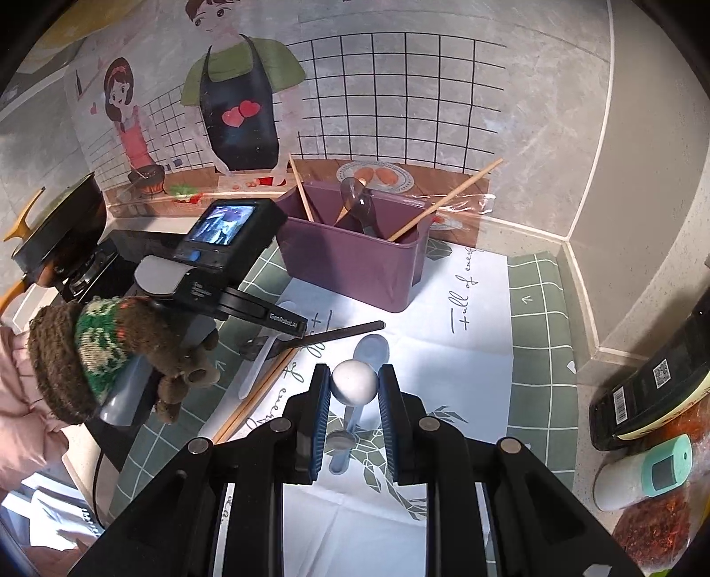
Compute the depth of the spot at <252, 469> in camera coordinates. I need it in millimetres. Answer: about 55 millimetres
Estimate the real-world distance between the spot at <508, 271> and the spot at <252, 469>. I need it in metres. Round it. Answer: about 0.40 metres
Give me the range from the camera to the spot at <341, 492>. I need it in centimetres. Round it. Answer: about 20 centimetres
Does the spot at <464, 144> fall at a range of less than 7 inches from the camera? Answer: no
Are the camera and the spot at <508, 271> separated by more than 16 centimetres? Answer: yes
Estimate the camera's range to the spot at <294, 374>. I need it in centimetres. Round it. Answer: about 28 centimetres
